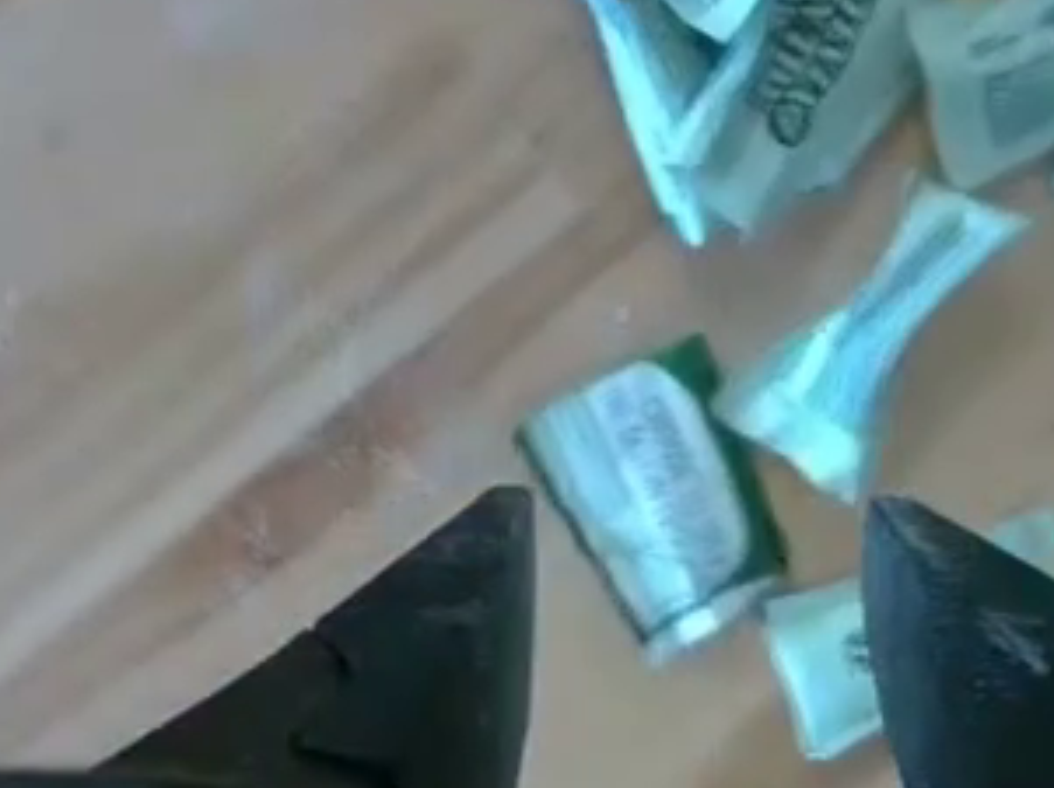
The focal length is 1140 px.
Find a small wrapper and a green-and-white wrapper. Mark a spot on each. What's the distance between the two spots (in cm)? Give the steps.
Small wrapper: at (646, 471), depth ≈ 20.2 cm
Green-and-white wrapper: at (800, 404), depth ≈ 20.2 cm
Offset in the image plane ≈ 3.0 cm
Depth offset = 20.2 - 20.2 = 0.0 cm
Straight-line distance = sqrt(offset in the image plane^2 + depth offset^2) = sqrt(3.0^2 + 0.0^2) = 3.0 cm
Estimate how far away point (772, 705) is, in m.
0.22
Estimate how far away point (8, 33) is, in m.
0.18
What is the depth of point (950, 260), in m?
0.19
